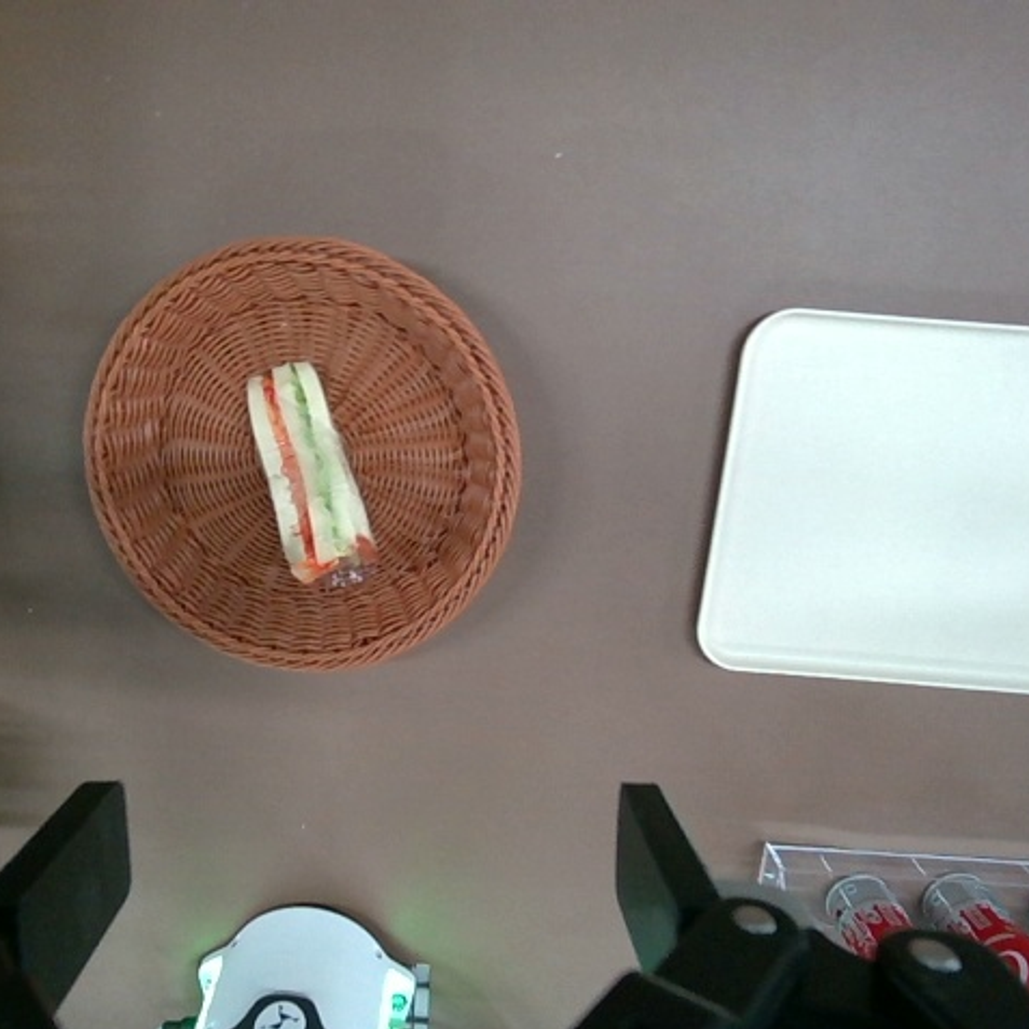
(1) Taking the basket at pixel <177, 346> as the reference point, is the tray at pixel <922, 508> to the right or to the left in the picture?
Solution: right
(2) On screen, relative to the basket at pixel <177, 346>, is the tray at pixel <922, 508> up or down?
Solution: down
(3) left or right: which way should the sandwich move to be centred horizontally in the shot?
Solution: right
(4) The gripper's maximum opening is 5.1 inches. Is the basket at pixel <177, 346> narrow enough to go between the fingers? Return a boolean.
Solution: false
